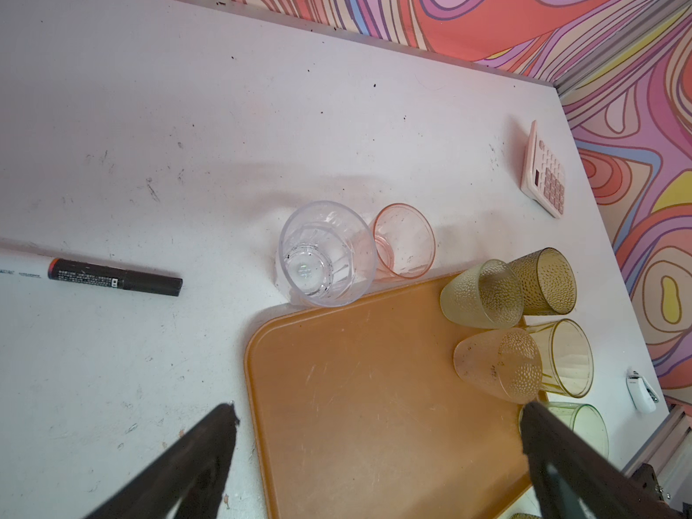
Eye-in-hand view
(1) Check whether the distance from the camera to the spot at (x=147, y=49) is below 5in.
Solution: No.
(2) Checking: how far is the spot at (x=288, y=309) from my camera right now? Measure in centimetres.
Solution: About 30.8cm.
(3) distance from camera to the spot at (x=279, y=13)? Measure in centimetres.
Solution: About 40.3cm.
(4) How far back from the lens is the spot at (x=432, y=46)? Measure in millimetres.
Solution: About 506mm.
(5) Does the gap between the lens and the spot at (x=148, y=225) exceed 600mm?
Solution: No.
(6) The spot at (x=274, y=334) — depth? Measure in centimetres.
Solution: About 29.6cm.
